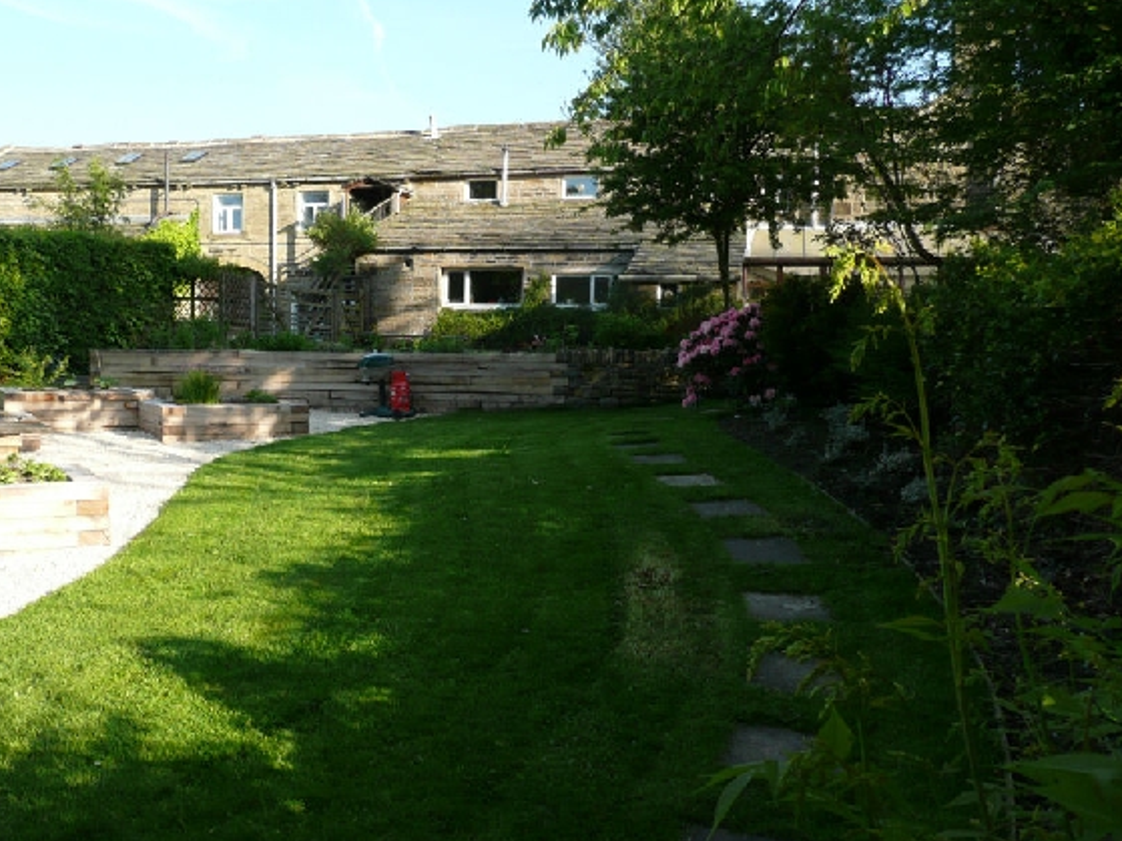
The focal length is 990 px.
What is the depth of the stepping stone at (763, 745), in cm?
382.0
